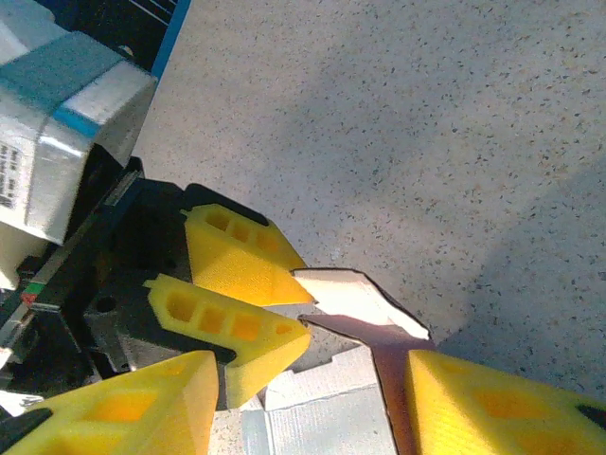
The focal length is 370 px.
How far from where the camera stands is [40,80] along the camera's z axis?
81 millimetres

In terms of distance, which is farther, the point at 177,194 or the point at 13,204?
the point at 177,194

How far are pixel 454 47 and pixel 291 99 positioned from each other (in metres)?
0.16

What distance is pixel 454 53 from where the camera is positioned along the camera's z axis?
10.28 inches

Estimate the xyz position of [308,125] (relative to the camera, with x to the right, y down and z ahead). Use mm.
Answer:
(4, -98, 343)

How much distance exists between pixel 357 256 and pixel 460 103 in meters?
0.13

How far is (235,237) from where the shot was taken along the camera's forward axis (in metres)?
0.16

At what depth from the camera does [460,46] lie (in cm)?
25.9

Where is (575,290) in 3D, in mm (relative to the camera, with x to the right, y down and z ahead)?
(139, 30, 189)

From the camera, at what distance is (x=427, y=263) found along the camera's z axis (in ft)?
0.80

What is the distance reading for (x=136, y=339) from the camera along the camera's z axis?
4.35 inches

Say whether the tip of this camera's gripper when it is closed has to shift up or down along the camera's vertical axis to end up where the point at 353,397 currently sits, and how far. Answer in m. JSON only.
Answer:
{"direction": "down", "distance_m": 0.081}

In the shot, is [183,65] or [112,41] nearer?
[183,65]

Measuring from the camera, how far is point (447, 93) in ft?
0.85

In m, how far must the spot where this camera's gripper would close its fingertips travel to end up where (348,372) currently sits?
0.18

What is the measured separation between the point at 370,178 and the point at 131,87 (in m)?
0.21

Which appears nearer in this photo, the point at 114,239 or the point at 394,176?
the point at 114,239

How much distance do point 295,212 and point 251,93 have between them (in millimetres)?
169

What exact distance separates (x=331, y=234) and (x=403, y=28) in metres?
0.17

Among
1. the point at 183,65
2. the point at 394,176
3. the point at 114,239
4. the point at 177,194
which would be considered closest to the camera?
the point at 114,239

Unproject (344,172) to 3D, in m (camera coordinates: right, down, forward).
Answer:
(0.032, -0.048, 0.303)

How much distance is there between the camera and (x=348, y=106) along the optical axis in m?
0.32

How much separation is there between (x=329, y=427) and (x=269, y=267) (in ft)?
0.55

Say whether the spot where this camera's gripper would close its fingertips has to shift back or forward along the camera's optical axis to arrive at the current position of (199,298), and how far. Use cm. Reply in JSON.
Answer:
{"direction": "forward", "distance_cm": 3.5}

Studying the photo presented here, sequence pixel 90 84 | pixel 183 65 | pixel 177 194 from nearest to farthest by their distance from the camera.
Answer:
1. pixel 90 84
2. pixel 177 194
3. pixel 183 65

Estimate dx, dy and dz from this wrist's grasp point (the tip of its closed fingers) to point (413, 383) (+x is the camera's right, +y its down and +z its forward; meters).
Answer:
(0.024, 0.001, -0.006)

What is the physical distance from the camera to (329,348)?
0.910 feet
